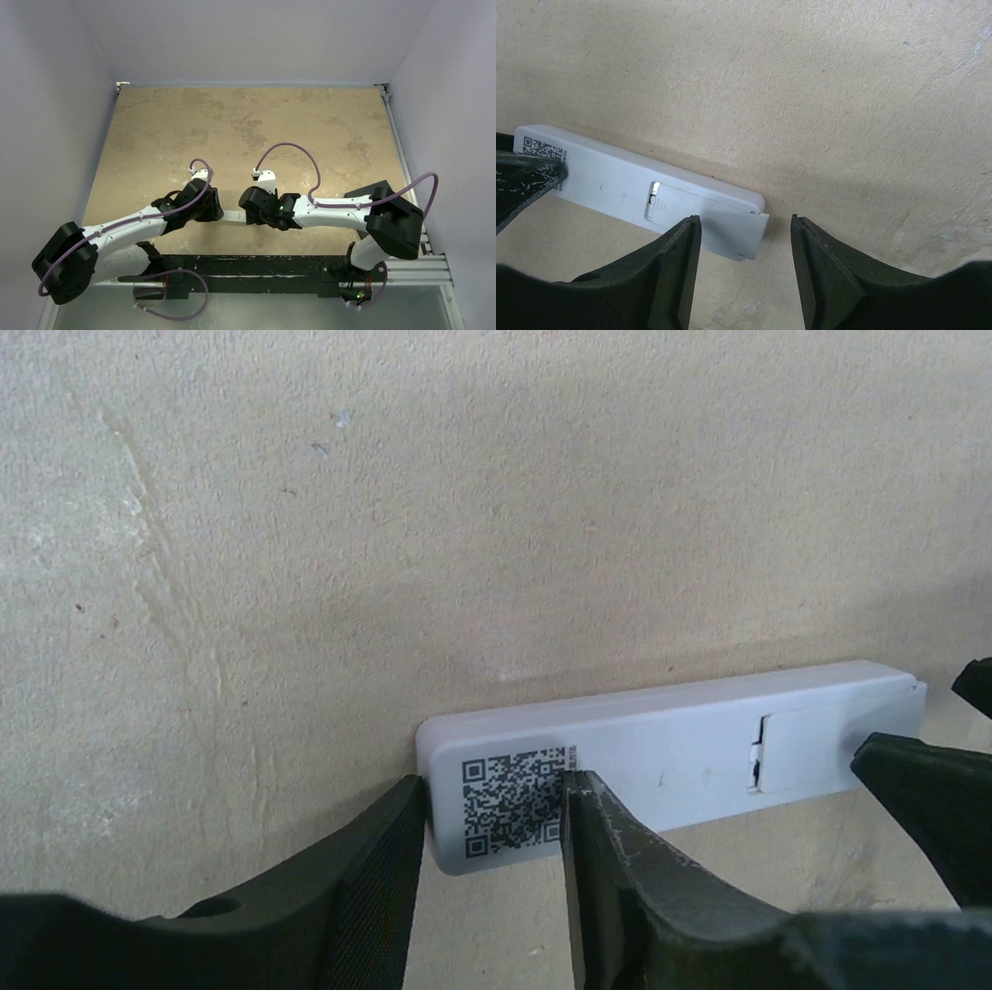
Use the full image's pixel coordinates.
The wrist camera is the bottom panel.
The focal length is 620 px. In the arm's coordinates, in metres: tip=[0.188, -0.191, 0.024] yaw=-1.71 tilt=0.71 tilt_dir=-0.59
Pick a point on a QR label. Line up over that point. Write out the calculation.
QR label: pixel (514, 796)
Going straight down, the gripper lands at: (502, 780)
Gap right in the picture ≈ 0.001 m
Gap up in the picture ≈ -0.002 m
Picture right, in the arm's axes = (cos(yaw), sin(yaw)) = (cos(-1.71), sin(-1.71)) = (-0.139, -0.990)
Picture up, in the arm's axes = (-sin(yaw), cos(yaw)) = (0.990, -0.139)
Move = gap right × picture right + gap up × picture up = 0.001 × (-0.139, -0.990) + (-0.002) × (0.990, -0.139) = (-0.002, -0.001) m
New position = tip + move = (0.188, -0.191) + (-0.002, -0.001) = (0.186, -0.192) m
Length of the move = √((-0.002)² + (-0.001)²) = 0.002 m
Lined up to begin with (within 0.02 m)? 0.002 < 0.02, so yes
